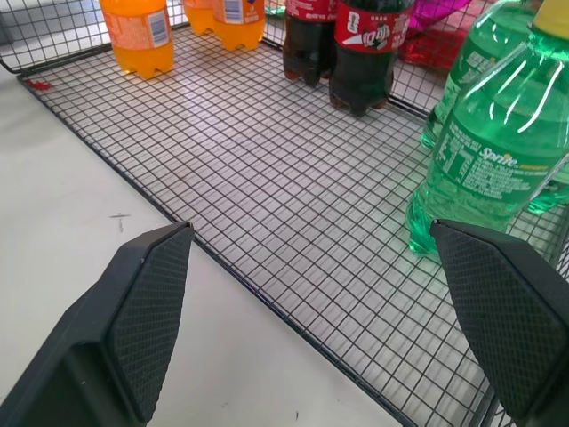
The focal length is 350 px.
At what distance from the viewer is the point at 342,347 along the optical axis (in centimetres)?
19.9

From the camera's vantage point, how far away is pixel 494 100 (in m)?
0.169

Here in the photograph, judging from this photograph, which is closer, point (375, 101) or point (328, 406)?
point (328, 406)

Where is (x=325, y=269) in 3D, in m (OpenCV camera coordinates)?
(0.030, 0.038, 0.233)

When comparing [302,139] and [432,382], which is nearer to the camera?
[432,382]

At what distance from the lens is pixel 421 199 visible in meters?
0.226

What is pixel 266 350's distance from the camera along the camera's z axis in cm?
19.5

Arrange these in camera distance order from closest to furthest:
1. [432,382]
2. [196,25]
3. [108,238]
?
[432,382], [108,238], [196,25]

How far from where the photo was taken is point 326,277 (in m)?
0.228

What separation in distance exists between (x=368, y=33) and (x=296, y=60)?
0.094 meters

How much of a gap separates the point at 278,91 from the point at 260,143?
9.4cm

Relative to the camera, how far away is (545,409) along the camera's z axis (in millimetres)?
63

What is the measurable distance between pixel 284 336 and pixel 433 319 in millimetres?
91

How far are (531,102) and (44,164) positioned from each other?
328 mm

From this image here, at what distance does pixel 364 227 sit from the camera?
26.0 centimetres

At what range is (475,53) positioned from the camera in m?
0.251

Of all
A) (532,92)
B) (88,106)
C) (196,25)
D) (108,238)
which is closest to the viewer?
(532,92)

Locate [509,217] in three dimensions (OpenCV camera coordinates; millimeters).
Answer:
(138, 3, 210)

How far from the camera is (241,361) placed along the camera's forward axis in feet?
0.625

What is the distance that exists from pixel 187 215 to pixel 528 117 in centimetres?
21.1

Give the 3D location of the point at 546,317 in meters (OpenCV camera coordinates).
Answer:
(0.046, 0.018, 0.061)

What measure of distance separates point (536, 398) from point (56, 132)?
1.182 ft

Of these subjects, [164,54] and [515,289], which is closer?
[515,289]
